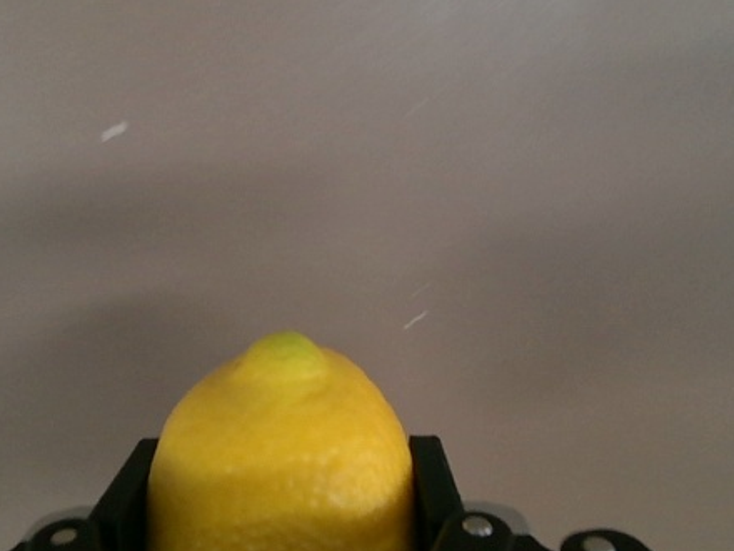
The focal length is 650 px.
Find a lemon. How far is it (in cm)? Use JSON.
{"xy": [281, 478], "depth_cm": 11.4}
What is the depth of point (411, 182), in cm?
28.8
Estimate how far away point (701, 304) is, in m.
0.308
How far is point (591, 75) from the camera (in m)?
0.283
